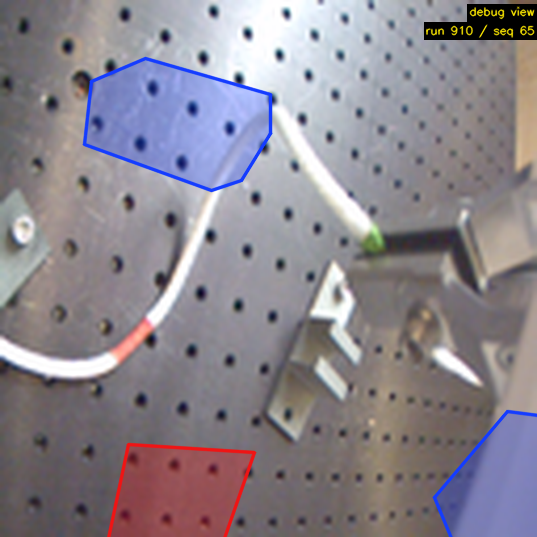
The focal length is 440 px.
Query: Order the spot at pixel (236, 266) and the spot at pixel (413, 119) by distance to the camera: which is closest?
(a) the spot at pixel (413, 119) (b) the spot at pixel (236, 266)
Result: b
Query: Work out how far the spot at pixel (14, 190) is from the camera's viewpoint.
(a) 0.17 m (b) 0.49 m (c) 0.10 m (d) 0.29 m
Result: a
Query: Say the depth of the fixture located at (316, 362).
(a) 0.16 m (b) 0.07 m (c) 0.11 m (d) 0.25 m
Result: d
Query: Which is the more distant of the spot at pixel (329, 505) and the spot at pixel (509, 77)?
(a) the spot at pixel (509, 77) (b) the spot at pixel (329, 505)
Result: a
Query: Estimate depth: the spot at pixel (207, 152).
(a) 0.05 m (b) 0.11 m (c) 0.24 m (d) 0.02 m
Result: c
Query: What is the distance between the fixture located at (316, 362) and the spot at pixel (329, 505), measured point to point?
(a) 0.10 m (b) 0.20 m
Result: a
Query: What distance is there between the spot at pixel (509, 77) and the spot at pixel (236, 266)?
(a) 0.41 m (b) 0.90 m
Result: a
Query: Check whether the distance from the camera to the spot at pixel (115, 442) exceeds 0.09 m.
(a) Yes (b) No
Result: a
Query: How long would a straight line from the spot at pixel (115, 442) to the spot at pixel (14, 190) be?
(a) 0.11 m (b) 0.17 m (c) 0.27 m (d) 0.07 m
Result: a
